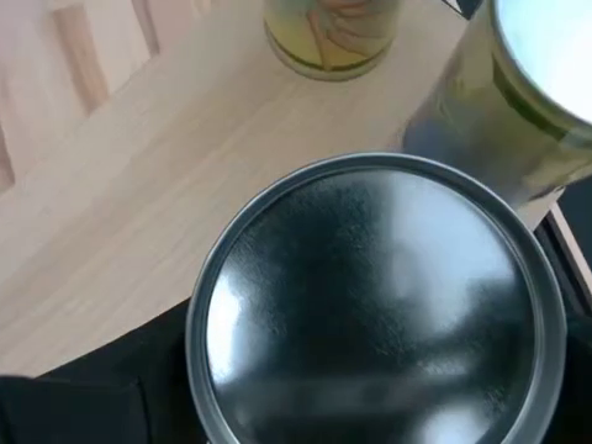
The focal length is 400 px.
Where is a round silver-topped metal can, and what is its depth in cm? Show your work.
Pixel: (378, 315)
Edges: (193, 299), (560, 299)
Span in the image = 560 - 193 = 367 px
Real span ≈ 6.7 cm
Depth = focal length * real span / span in the image = 400 * 6.7 / 367 = 7.3 cm
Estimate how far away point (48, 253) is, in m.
0.177
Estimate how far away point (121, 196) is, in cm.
18.4
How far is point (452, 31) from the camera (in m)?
0.211
